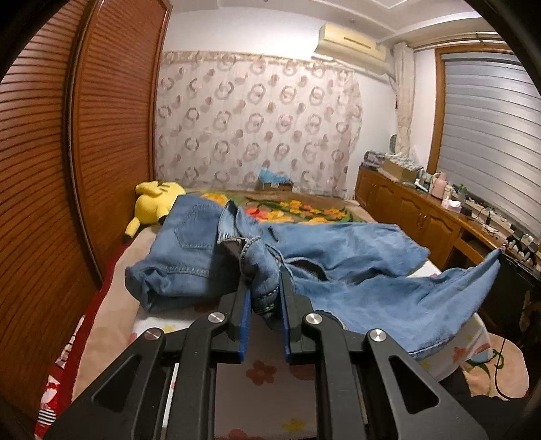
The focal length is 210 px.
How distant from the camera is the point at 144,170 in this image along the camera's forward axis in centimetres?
104.3

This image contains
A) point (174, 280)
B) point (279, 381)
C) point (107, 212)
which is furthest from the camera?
point (107, 212)

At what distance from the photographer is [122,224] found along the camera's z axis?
821 mm

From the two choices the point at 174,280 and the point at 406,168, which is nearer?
the point at 174,280

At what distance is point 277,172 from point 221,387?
7.183 ft

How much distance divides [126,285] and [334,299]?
12.43 inches

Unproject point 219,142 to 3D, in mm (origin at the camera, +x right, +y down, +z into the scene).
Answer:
(-519, -799, 2013)

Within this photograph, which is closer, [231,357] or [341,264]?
[231,357]

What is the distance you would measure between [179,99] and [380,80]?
2283 millimetres

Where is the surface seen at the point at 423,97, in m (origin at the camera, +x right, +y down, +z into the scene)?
(1.631, -1.317, 1.502)

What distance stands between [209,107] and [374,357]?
88.00 inches

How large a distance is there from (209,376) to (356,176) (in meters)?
2.576

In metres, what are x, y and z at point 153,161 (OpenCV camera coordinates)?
(-0.733, -0.378, 1.143)

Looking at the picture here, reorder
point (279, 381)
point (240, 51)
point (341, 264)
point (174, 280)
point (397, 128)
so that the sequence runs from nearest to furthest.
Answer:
1. point (279, 381)
2. point (174, 280)
3. point (341, 264)
4. point (240, 51)
5. point (397, 128)

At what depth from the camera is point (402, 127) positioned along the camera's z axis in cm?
181.2

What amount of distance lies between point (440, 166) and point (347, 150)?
1069 millimetres

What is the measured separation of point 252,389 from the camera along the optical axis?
184 mm

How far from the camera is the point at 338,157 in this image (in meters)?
2.196

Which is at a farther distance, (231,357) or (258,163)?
(258,163)

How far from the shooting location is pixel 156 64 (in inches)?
33.80

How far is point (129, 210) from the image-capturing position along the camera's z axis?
88.9cm

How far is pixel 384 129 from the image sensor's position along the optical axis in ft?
6.920

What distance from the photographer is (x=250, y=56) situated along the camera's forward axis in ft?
5.442
